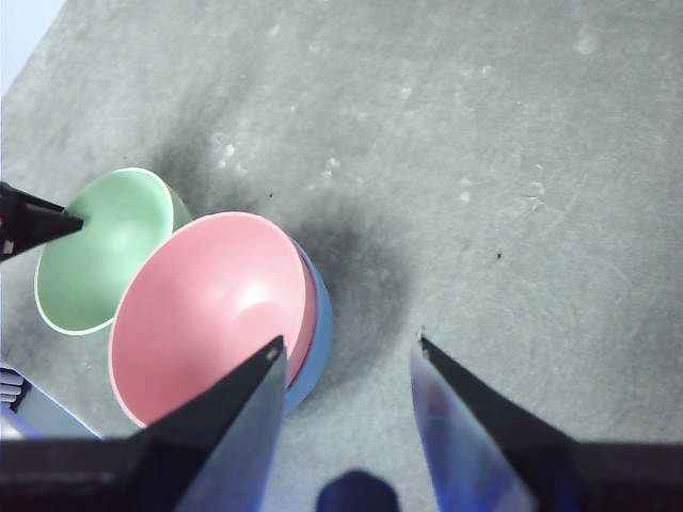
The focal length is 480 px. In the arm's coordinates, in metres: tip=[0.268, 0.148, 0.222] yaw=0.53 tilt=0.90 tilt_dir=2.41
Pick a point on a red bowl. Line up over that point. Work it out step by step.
Red bowl: pixel (203, 309)
Spot straight below the gripper: (463, 438)
Offset right in the picture ~ -0.189 m
Offset up in the picture ~ 0.097 m
Picture right, in the arm's axes = (cos(yaw), sin(yaw)) = (cos(0.53), sin(0.53)) = (0.863, 0.506)
Picture up, in the arm's axes = (-sin(yaw), cos(yaw)) = (-0.506, 0.863)
Move = offset right * picture right + offset up * picture up = -0.189 * (0.863, 0.506) + 0.097 * (-0.506, 0.863) = (-0.212, -0.012) m
Goal = tip + move = (0.268, 0.148) + (-0.212, -0.012) = (0.056, 0.136) m
Distance to move = sqrt((-0.212)**2 + (-0.012)**2) = 0.212 m
Lined up already (within 0.02 m)? 0.212 >= 0.02, so no
